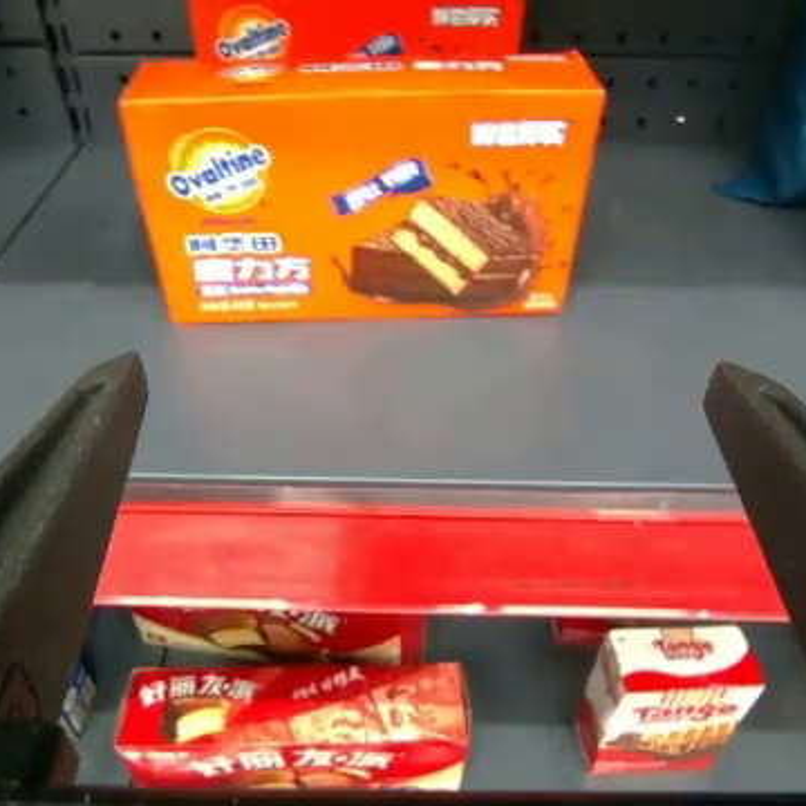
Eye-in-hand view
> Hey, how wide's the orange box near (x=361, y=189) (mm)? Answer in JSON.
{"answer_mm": 103}
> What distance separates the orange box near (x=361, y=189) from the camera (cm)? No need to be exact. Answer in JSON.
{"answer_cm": 28}
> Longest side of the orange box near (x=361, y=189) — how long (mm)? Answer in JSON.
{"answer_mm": 174}
